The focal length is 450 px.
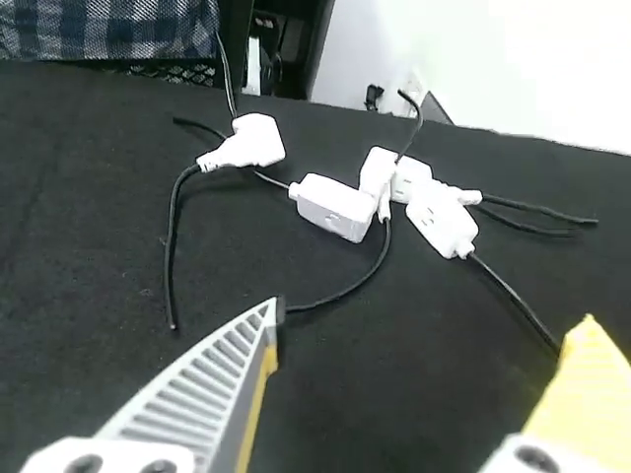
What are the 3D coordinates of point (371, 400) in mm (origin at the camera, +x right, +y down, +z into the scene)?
(30, 77, 205)

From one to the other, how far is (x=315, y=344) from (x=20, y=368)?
12.5cm

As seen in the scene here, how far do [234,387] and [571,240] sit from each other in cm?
29.9

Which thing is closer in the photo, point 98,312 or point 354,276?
point 98,312

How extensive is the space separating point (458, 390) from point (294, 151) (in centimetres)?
18.0

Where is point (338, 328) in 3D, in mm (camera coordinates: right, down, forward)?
(17, 49, 225)

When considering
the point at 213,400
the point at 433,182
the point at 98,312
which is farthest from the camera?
the point at 433,182

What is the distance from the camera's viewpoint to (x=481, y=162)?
0.352 m

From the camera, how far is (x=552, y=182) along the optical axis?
0.354 meters

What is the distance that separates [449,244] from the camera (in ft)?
0.917

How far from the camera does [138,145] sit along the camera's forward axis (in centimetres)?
27.8

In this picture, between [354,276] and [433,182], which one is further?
[433,182]

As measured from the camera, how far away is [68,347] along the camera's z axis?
0.621ft

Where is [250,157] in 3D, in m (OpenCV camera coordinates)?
(-0.034, -0.046, 0.280)

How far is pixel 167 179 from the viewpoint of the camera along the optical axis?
10.39 inches

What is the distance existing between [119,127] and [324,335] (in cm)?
18.4

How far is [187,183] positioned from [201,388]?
19.1 cm

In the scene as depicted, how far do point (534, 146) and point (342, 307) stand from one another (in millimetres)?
259

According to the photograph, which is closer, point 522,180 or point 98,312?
point 98,312

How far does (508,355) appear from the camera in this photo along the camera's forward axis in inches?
9.60

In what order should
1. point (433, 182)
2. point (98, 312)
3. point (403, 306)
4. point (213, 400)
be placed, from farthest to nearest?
point (433, 182) > point (403, 306) > point (98, 312) > point (213, 400)

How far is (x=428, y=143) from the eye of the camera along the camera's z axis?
0.358 meters

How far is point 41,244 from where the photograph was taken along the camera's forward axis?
21.8cm
